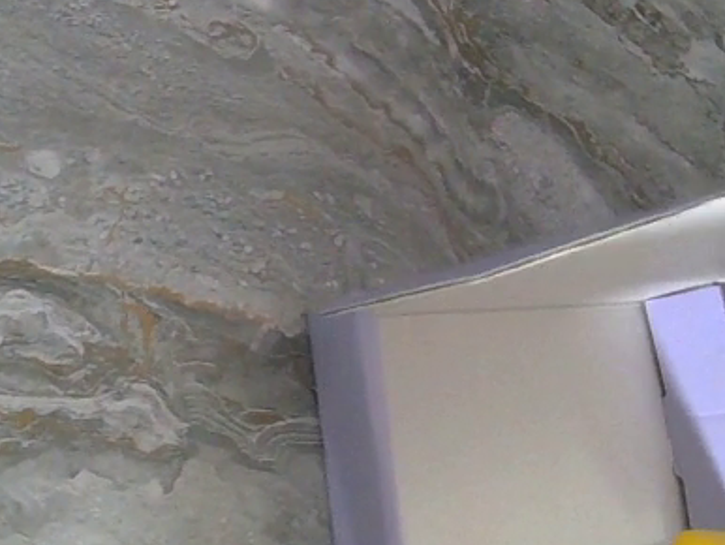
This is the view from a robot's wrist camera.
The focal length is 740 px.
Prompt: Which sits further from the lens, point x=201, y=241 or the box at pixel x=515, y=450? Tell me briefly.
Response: Probably the box at pixel x=515, y=450.

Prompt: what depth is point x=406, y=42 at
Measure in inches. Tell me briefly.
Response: About 13.5 inches.

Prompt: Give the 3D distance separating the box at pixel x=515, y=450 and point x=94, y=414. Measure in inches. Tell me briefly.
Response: Just about 7.0 inches.

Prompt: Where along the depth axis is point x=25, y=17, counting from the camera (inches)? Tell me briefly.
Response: Depth: 9.9 inches.

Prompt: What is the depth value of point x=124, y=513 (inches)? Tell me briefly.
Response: Approximately 9.0 inches.

